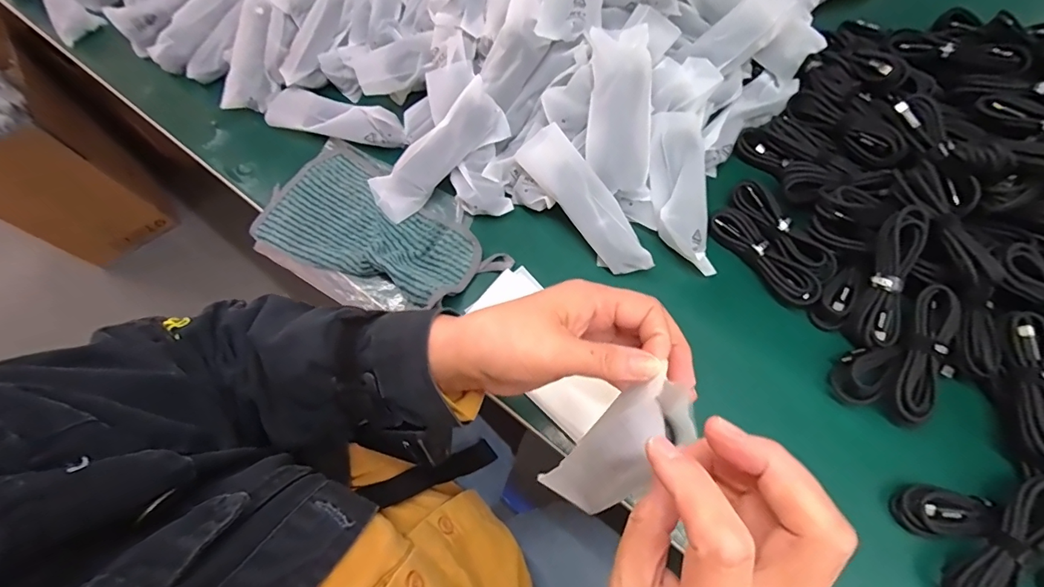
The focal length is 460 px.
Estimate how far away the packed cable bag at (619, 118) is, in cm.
41.5
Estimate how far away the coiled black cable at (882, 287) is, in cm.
37.9
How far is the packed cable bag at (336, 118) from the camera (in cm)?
48.7
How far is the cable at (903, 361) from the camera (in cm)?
36.8
